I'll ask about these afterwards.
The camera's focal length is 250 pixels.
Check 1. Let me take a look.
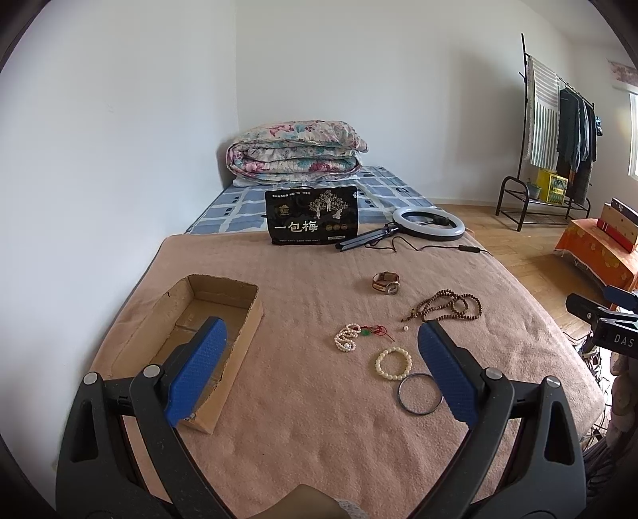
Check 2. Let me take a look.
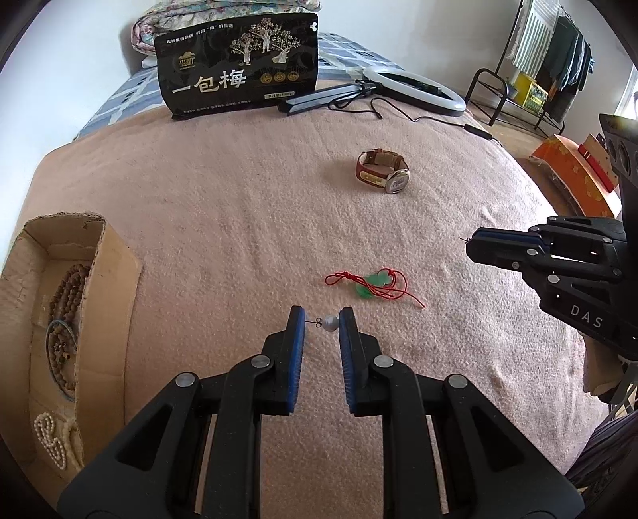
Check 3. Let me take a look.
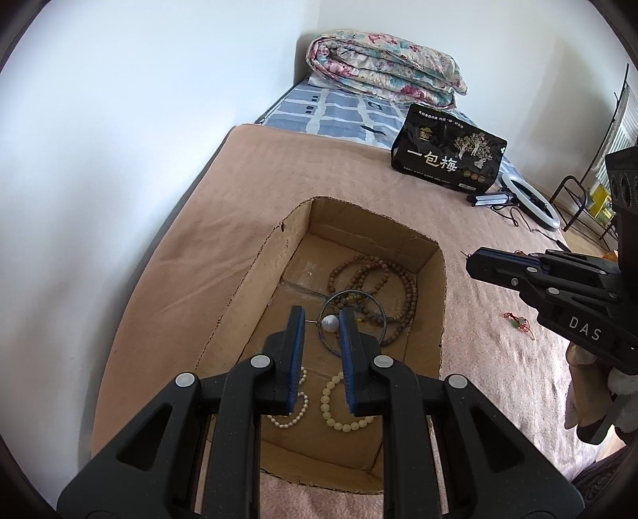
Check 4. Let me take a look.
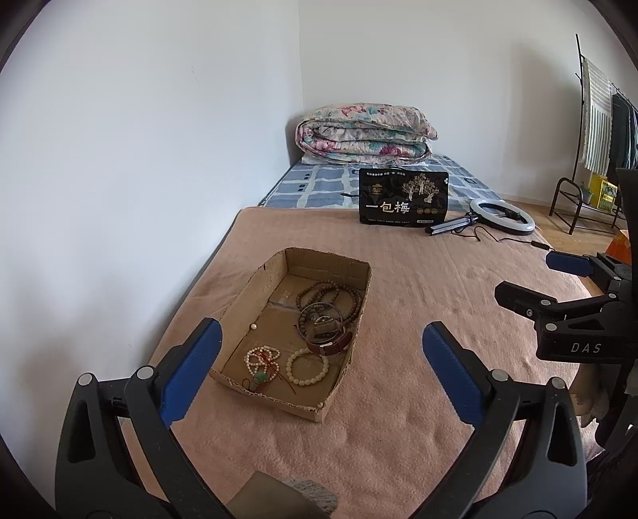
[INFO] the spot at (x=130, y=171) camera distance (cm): 29
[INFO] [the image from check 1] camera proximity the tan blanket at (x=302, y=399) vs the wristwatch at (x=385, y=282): tan blanket
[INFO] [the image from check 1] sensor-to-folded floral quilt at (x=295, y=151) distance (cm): 120
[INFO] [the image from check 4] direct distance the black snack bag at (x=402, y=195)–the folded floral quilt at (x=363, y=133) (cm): 72
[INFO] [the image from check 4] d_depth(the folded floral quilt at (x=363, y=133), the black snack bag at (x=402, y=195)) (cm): 55
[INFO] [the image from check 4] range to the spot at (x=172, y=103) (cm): 35
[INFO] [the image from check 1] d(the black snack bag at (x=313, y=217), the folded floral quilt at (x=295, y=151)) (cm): 72
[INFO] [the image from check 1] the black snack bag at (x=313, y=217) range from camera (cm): 63
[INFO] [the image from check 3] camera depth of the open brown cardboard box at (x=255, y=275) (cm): 21
